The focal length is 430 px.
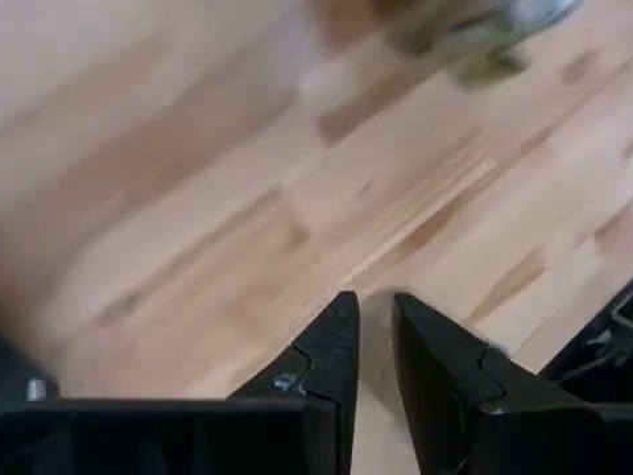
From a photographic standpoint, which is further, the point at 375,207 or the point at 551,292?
the point at 551,292

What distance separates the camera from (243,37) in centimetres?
23.9

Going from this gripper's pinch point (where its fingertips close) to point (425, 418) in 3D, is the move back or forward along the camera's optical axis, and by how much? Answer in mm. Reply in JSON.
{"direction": "back", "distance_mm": 32}

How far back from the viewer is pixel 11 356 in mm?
225

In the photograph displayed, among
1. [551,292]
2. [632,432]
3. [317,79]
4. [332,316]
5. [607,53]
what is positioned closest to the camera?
[632,432]

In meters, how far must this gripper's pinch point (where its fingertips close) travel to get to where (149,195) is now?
0.173

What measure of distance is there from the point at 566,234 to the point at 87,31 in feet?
1.354

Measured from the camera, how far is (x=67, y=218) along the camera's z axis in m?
0.225

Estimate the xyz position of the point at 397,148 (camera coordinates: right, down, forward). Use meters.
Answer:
(0.057, -0.062, 0.298)

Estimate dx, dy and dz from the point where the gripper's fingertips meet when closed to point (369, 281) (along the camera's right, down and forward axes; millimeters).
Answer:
(25, 13, 208)

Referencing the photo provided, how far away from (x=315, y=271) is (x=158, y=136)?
130mm

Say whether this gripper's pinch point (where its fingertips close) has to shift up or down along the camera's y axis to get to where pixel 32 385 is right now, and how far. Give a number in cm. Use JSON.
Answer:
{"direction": "down", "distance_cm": 5.8}

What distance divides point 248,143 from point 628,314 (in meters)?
0.453

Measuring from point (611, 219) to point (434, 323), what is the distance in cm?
44.8

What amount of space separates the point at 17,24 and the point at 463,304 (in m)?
0.348

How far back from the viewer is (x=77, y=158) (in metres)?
0.220

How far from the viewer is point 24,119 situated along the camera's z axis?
208mm

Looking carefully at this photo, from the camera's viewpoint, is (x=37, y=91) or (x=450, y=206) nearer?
(x=37, y=91)

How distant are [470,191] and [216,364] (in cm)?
23.0

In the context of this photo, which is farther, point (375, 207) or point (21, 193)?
point (375, 207)

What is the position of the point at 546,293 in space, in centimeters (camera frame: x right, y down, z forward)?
(22.8, 5.6, 41.2)

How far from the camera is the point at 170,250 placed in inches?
9.88

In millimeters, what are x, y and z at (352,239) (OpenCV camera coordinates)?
(26, 1, 302)

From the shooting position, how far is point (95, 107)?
0.716 ft

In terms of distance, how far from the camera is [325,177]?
281mm

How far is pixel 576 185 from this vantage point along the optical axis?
39.1 centimetres

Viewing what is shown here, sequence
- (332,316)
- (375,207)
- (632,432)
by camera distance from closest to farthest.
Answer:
(632,432) < (332,316) < (375,207)
